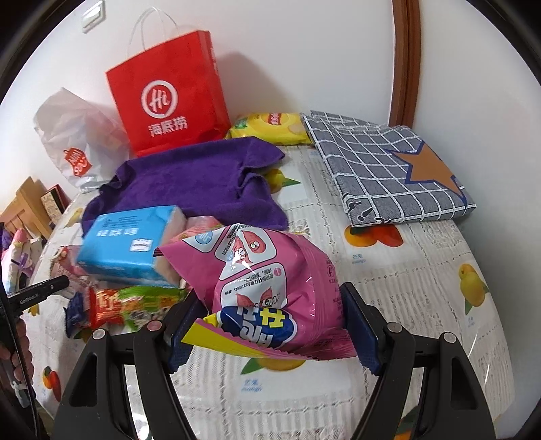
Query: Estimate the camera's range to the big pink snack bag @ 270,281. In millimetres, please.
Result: 86 mm
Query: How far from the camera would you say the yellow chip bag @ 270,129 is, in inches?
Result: 15.5 in
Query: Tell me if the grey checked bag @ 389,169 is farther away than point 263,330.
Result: Yep
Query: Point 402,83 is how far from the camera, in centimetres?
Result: 35.9 cm
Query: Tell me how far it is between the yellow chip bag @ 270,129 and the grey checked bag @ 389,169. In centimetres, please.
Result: 24.5 cm
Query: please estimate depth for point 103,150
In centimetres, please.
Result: 33.9 cm
